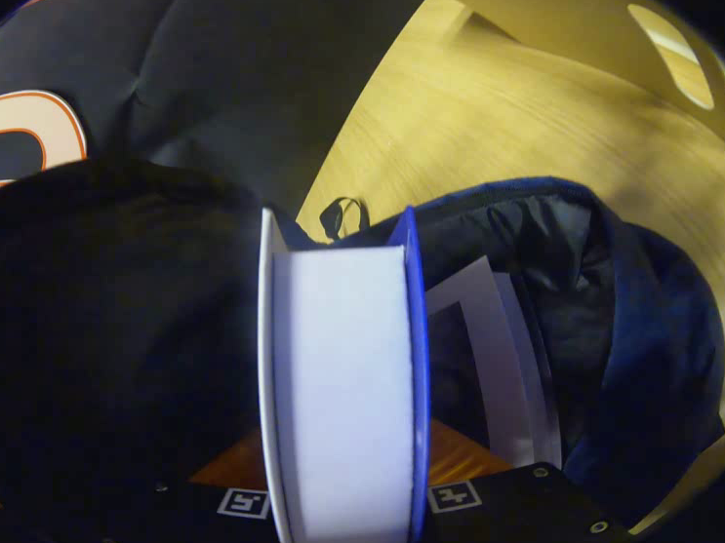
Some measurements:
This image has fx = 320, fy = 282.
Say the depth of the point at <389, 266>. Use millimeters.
about 89 mm
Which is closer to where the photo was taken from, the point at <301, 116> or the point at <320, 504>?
the point at <320, 504>
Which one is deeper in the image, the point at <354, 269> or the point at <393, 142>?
the point at <393, 142>
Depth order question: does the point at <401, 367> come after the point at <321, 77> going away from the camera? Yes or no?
no
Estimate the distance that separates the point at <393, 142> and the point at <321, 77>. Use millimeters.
about 176 mm
